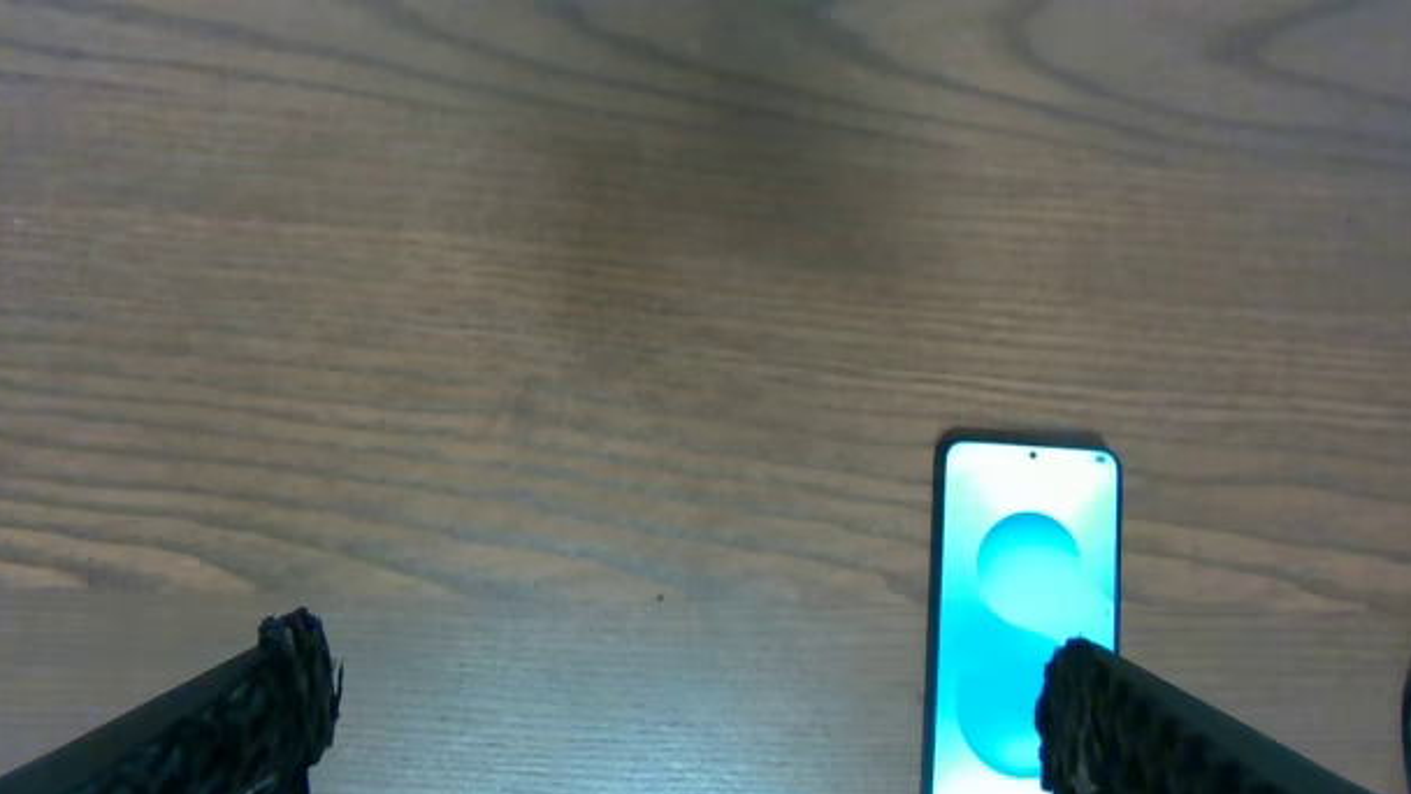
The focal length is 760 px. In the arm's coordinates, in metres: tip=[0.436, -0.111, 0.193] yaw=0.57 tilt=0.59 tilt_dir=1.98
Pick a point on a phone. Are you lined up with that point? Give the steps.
Phone: at (1024, 535)
Going straight down, the gripper lands at: (630, 568)
Offset right in the picture: about 0.155 m
Offset up in the picture: about 0.014 m
Picture right, in the arm's axes = (cos(yaw), sin(yaw)) = (cos(0.57), sin(0.57)) = (0.842, 0.540)
Picture up, in the arm's axes = (-sin(yaw), cos(yaw)) = (-0.540, 0.842)
Move = offset right * picture right + offset up * picture up = 0.155 * (0.842, 0.540) + 0.014 * (-0.540, 0.842) = (0.123, 0.095) m
New position = tip + move = (0.436, -0.111) + (0.123, 0.095) = (0.559, -0.016) m
Distance to move = sqrt(0.123^2 + 0.095^2) = 0.155 m
Lined up (within 0.02 m)? 0.155 >= 0.02, so no
